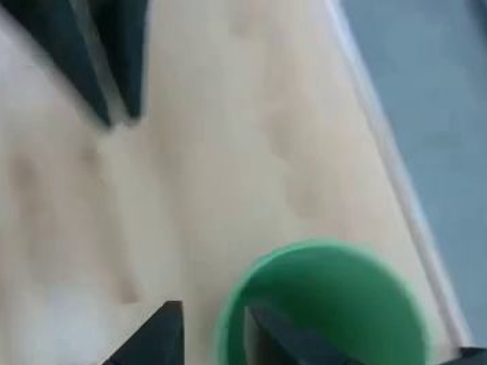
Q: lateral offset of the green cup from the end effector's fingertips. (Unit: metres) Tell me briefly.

Should be 0.065 m to the right.

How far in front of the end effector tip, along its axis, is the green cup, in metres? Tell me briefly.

0.097 m along the approach axis.

